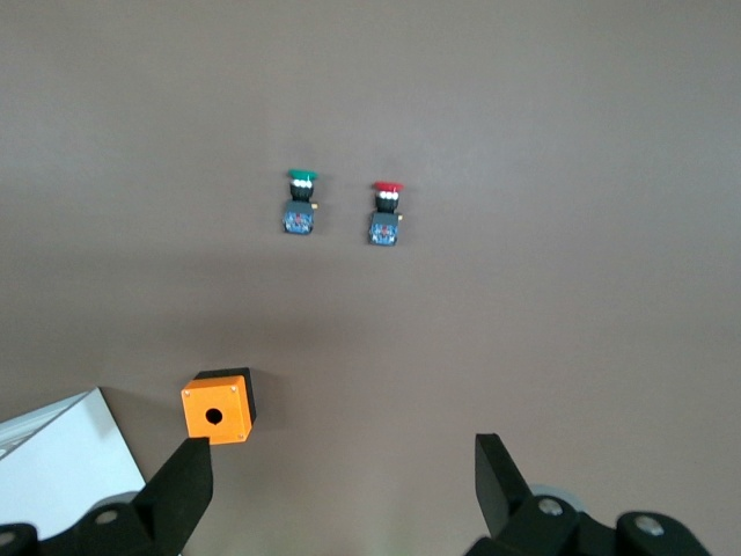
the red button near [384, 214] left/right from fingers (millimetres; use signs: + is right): +30
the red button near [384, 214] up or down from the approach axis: up
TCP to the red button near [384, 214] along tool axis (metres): 0.41
